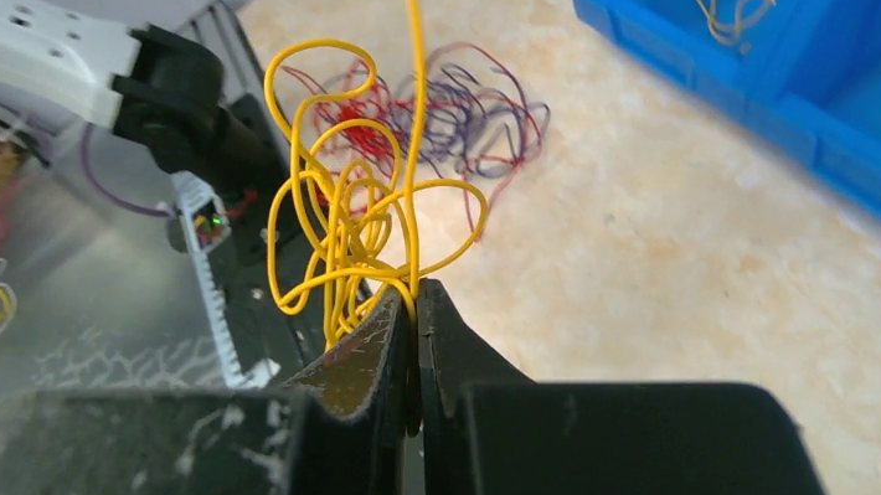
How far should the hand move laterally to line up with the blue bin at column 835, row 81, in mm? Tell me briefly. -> My estimate is 238 mm right.
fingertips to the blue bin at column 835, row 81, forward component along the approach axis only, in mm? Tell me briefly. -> About 175 mm along the axis.
